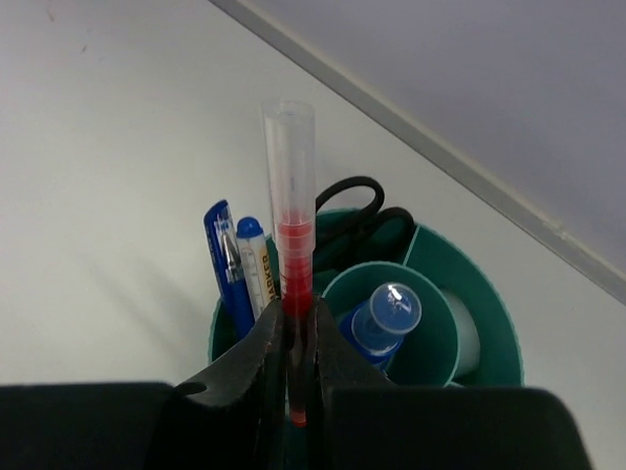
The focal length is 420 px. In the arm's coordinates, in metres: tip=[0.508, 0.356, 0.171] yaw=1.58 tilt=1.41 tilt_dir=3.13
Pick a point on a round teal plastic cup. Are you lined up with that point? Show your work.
Round teal plastic cup: at (428, 356)
Where the gripper would land, going straight down: (300, 308)
Error right in the image ≈ 0.062 m
Error up in the image ≈ -0.005 m
Image right, in the arm's axes = (cos(yaw), sin(yaw)) = (cos(1.58), sin(1.58)) = (-0.009, 1.000)
Image up, in the arm's axes = (-sin(yaw), cos(yaw)) = (-1.000, -0.009)
Move = error right × image right + error up × image up = 0.062 × (-0.009, 1.000) + (-0.005) × (-1.000, -0.009) = (0.004, 0.062) m
Target = tip + move = (0.508, 0.356) + (0.004, 0.062) = (0.512, 0.418) m
Length of the move = √(0.004² + 0.062²) = 0.062 m
Lined up (within 0.02 m)? 0.062 ≥ 0.02, so no
